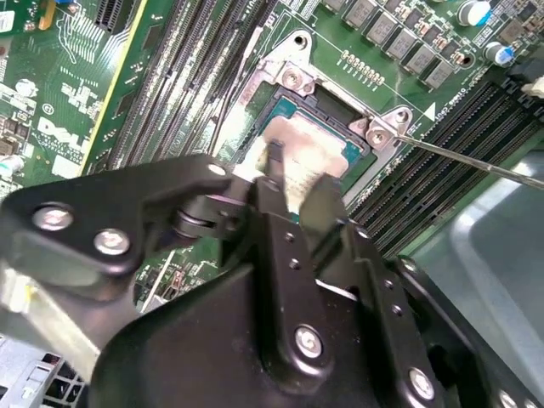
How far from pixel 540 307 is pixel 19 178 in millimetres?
248

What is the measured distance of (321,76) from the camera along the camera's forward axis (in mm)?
141

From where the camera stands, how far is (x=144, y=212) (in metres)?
0.081

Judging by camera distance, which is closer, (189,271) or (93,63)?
(93,63)

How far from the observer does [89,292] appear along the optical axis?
62 mm

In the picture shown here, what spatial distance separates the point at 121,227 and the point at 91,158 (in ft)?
0.275

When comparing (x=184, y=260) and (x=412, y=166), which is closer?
(x=412, y=166)

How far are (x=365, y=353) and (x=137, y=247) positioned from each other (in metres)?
0.055

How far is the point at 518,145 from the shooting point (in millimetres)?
153

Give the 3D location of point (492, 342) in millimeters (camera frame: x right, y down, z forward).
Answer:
(90, 56, 134)

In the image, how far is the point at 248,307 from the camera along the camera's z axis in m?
0.071

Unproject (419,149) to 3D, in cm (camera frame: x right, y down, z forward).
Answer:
(7.0, -2.5, 15.9)

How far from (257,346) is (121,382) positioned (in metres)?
0.025

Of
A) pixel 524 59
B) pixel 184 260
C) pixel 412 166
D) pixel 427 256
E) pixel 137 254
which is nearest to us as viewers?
pixel 137 254

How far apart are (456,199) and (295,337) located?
0.470ft

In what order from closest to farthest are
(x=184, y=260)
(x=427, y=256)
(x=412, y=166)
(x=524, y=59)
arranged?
(x=524, y=59) → (x=412, y=166) → (x=427, y=256) → (x=184, y=260)

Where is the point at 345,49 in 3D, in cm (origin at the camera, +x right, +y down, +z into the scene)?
(3.1, -6.2, 13.7)

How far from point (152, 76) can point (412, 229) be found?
150 mm

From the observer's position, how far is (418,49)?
5.14 inches

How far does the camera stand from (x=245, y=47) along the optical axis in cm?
13.7

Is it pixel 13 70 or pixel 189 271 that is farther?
pixel 189 271

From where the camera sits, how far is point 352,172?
0.550 ft

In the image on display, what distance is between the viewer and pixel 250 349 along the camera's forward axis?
2.46 inches
